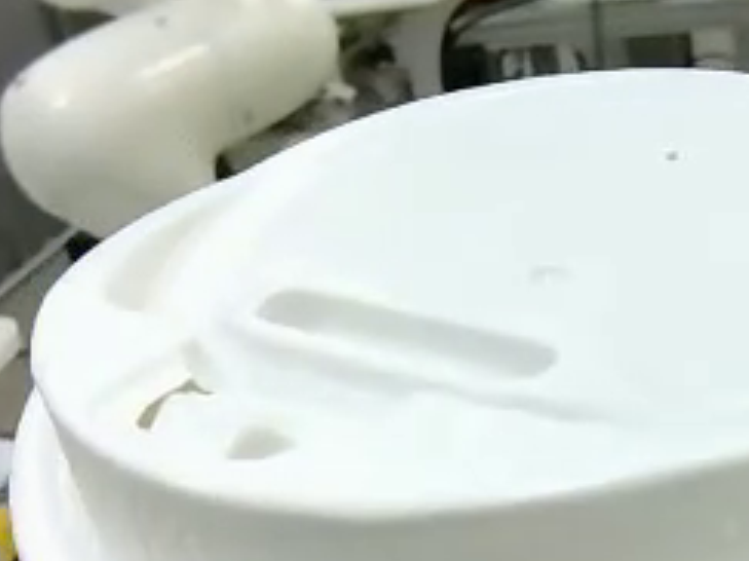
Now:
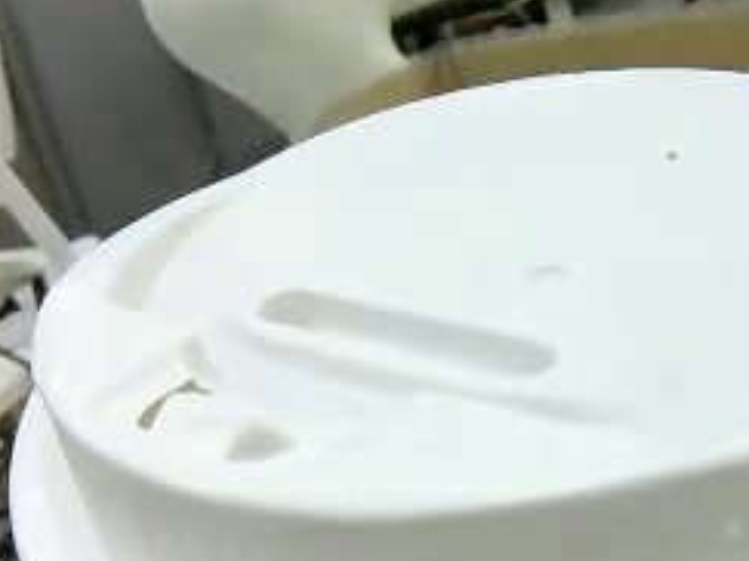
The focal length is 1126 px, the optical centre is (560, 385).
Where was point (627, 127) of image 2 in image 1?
on the gripper
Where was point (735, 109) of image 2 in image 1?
on the gripper
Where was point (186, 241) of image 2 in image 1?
on the gripper
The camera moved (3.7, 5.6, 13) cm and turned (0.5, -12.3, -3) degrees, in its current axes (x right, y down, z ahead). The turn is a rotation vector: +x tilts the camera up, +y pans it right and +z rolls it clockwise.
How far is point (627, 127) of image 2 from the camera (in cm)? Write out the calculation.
Same point in image 1: it moves with the camera, so can't triangulate
Depth ≈ 10.5 cm
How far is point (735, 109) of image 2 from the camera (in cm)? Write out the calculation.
Same point in image 1: it moves with the camera, so can't triangulate
Depth ≈ 10.6 cm
